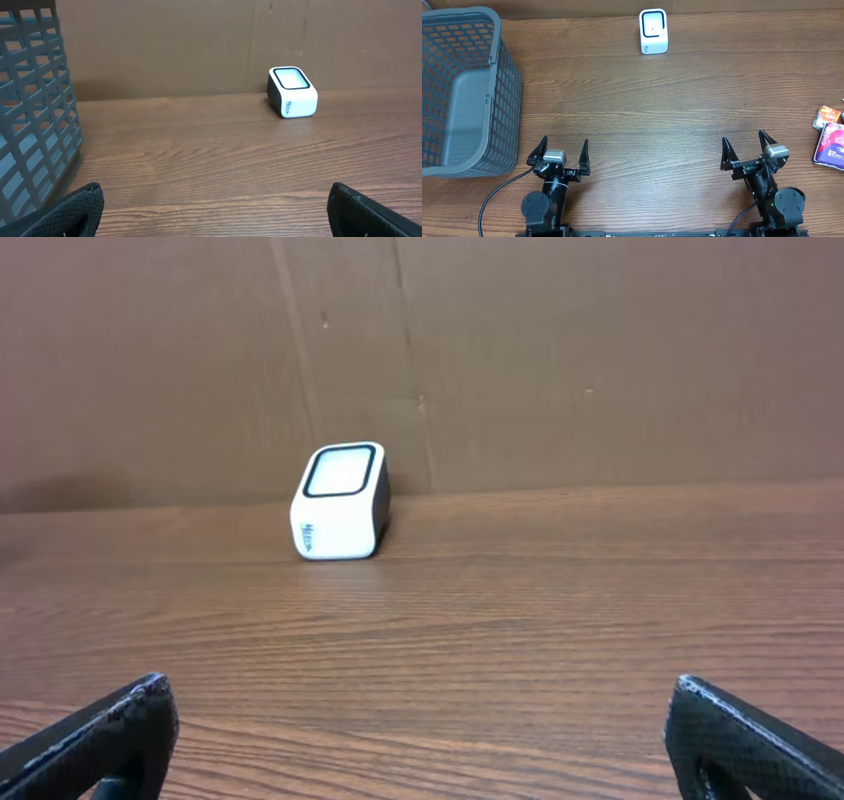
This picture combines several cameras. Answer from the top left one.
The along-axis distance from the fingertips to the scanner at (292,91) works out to 16in.
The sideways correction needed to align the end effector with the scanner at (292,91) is 7in to the right.
